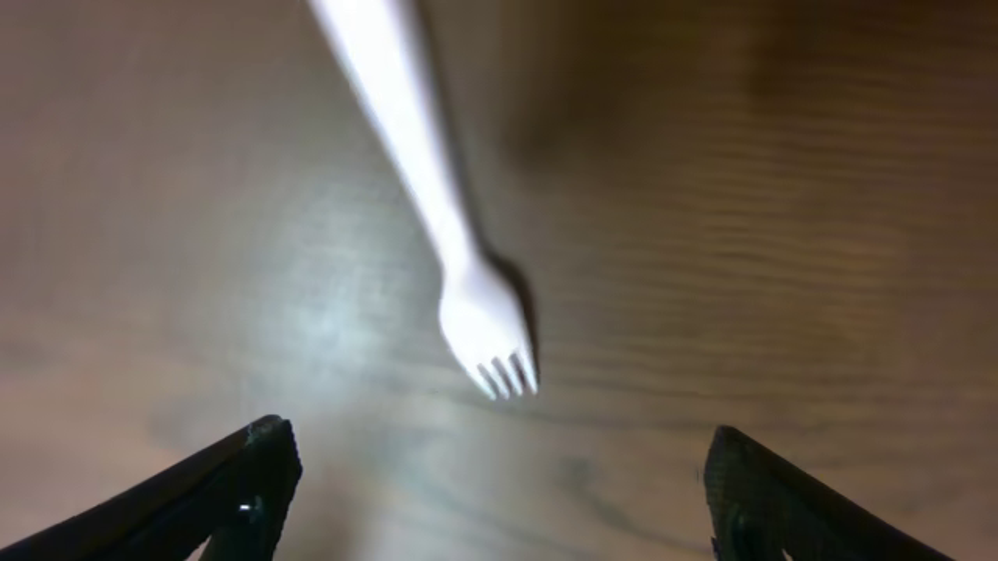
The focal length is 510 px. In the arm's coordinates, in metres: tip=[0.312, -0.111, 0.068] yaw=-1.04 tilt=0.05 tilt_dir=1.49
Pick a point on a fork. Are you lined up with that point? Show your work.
Fork: at (452, 265)
Going straight down, the gripper lands at: (506, 289)
Offset right in the picture: about -0.017 m
Offset up in the picture: about 0.008 m
Picture right, in the arm's axes = (cos(yaw), sin(yaw)) = (cos(-1.04), sin(-1.04)) = (0.506, -0.862)
Picture up, in the arm's axes = (-sin(yaw), cos(yaw)) = (0.862, 0.506)
Move = offset right * picture right + offset up * picture up = -0.017 * (0.506, -0.862) + 0.008 * (0.862, 0.506) = (-0.002, 0.019) m
Target = tip + move = (0.312, -0.111) + (-0.002, 0.019) = (0.310, -0.092) m
Length of the move = sqrt((-0.002)^2 + 0.019^2) = 0.019 m
Lined up (within 0.02 m)? 0.019 < 0.02, so yes
